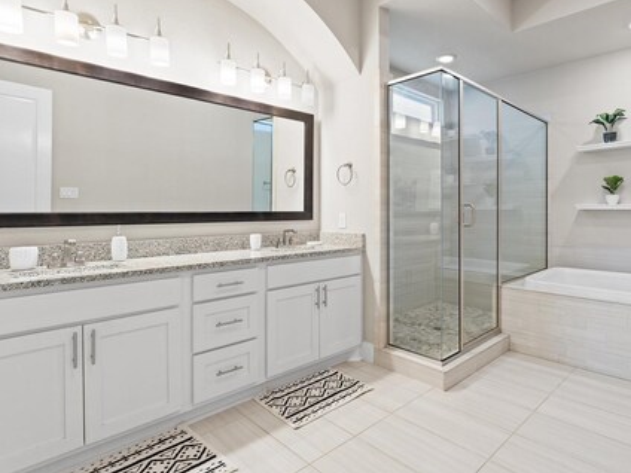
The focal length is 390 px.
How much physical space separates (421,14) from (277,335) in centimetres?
256

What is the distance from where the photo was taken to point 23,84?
217 centimetres

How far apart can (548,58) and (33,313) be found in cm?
427

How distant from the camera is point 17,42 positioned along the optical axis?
2137 millimetres

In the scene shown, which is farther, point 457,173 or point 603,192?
point 603,192

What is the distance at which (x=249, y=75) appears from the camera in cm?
292

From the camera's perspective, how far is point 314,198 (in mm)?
3324

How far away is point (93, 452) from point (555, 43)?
167 inches

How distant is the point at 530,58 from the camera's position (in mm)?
3459

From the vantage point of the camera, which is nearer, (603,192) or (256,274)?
(256,274)

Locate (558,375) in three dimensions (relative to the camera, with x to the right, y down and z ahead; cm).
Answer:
(168, 95, 256)

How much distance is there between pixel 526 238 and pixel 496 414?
75.3 inches

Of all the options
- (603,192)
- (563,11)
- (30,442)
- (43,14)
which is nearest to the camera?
(30,442)

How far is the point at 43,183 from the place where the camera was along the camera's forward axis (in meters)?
2.24

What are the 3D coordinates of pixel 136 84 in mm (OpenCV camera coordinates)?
(-1058, -933, 2482)

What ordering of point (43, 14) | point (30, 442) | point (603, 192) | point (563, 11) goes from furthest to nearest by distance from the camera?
point (603, 192), point (563, 11), point (43, 14), point (30, 442)

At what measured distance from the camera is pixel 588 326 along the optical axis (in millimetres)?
2582

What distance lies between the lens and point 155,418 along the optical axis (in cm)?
210

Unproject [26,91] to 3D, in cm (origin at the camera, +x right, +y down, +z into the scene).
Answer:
(-145, -75, 218)

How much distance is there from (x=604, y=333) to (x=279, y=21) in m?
3.24

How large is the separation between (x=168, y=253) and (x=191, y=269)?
51 cm

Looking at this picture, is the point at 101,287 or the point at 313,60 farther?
the point at 313,60

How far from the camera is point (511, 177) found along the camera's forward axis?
326cm
